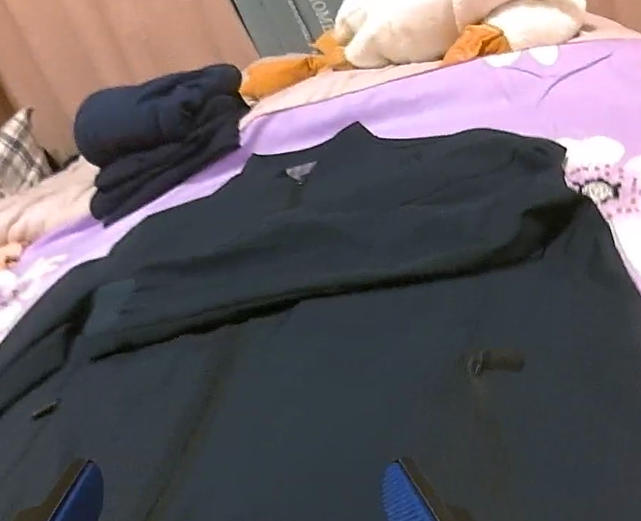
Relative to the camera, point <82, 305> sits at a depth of 0.421 m.
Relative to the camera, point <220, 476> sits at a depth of 0.207 m.
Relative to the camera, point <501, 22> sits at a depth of 0.625 m.
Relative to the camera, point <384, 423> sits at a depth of 0.207 m.
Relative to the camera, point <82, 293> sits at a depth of 0.436 m.
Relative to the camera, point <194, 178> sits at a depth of 0.718 m.
